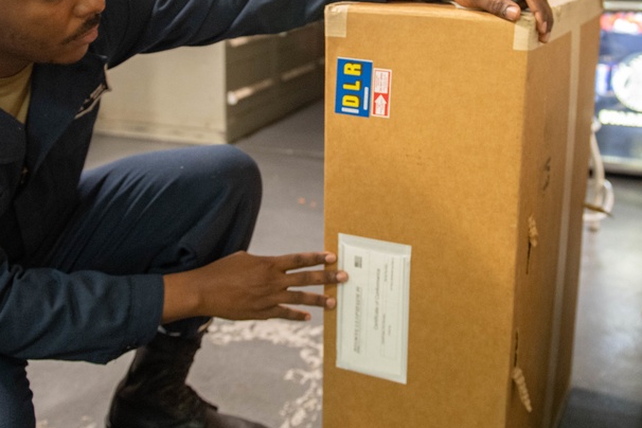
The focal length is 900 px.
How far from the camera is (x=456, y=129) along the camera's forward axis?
41.6 inches

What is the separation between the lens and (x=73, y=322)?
1102 mm

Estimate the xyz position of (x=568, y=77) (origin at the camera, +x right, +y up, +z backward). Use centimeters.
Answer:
(34, 19, -126)

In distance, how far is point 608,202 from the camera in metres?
2.72

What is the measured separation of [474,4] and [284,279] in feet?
1.36

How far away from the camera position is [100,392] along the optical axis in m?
1.65

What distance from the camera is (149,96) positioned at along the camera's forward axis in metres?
3.41

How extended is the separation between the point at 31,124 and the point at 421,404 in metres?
0.64

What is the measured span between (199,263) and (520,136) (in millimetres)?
572

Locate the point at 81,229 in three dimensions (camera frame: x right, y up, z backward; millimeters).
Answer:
(-377, -25, -1396)

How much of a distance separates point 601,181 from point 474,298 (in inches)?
61.9

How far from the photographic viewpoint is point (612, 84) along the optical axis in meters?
2.92

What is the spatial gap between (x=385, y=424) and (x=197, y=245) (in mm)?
392

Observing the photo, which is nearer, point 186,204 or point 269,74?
point 186,204

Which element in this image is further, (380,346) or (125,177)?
(125,177)

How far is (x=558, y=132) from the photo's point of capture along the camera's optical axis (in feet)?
4.07

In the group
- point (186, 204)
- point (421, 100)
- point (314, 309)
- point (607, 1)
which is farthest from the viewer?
point (607, 1)

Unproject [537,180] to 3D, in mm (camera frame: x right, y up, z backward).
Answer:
(268, 42, -1142)

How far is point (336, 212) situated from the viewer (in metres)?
1.16

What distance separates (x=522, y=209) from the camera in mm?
1082

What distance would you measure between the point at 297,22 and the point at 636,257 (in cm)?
140

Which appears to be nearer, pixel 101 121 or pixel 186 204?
pixel 186 204

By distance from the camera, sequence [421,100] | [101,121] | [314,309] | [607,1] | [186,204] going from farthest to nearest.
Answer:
[101,121] > [607,1] > [314,309] > [186,204] > [421,100]
